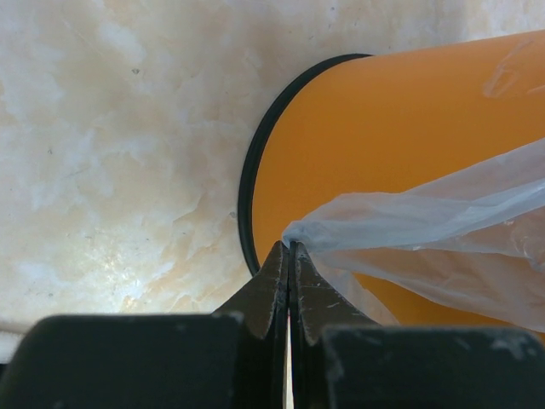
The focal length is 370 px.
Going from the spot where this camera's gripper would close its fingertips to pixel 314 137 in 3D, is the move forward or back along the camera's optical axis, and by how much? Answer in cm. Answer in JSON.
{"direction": "forward", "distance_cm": 6.9}

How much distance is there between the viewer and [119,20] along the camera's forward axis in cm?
20.4

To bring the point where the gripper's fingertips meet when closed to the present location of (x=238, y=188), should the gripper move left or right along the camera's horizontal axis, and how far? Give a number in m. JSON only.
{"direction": "left", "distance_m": 0.031}

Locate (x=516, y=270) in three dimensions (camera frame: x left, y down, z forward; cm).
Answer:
(-8.8, 2.4, 12.7)

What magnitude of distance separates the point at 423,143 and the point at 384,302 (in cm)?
7.5

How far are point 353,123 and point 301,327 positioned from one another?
14.3 centimetres

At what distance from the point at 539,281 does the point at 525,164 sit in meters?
0.041

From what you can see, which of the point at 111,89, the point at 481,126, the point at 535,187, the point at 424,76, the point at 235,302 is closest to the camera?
the point at 235,302

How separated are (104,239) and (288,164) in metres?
0.119

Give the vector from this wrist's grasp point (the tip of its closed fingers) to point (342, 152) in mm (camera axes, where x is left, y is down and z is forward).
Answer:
(-31, -47, 46)

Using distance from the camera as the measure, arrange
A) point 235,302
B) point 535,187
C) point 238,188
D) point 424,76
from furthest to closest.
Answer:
point 238,188, point 424,76, point 535,187, point 235,302

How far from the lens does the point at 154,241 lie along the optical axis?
237 millimetres

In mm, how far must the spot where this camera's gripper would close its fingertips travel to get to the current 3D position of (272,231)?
94

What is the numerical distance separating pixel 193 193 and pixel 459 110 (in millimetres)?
164

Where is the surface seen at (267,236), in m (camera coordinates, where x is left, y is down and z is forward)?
(0.003, 0.021, 0.248)

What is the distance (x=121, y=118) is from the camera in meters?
0.214

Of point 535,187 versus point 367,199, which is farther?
point 367,199

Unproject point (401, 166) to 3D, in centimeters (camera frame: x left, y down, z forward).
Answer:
(-5.8, -1.7, 16.2)

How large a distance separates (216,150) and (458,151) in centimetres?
15.3

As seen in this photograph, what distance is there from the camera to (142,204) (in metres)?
0.229

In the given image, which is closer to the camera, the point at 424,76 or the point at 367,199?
the point at 367,199

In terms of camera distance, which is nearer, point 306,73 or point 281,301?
point 281,301

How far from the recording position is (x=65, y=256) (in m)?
0.213

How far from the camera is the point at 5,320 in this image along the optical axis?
0.204 meters

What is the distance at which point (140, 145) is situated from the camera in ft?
0.727

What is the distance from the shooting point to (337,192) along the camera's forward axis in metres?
0.193

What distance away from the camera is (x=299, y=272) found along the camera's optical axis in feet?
0.381
